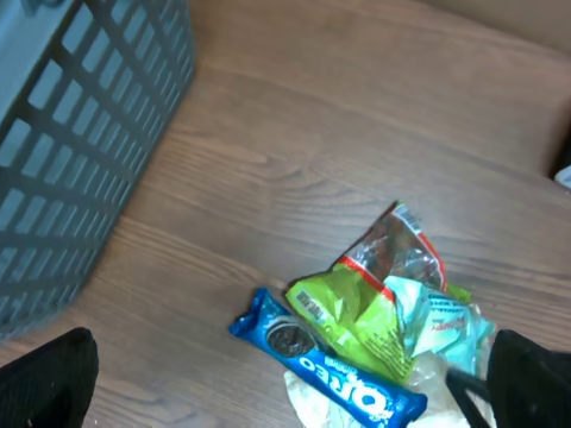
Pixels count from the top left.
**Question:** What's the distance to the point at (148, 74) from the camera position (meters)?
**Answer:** The range from the camera to the point at (148, 74) is 0.313 m.

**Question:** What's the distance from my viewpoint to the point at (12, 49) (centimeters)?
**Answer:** Along the camera's viewing axis, the point at (12, 49) is 17.3 cm out.

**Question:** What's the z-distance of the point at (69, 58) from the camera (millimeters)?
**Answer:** The depth of the point at (69, 58) is 213 mm.

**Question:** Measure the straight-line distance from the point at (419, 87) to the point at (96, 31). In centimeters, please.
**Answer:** The actual distance between the point at (419, 87) and the point at (96, 31) is close to 35.7 cm.

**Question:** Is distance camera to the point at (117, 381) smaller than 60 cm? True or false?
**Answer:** True.

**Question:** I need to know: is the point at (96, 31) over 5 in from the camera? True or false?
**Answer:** True.

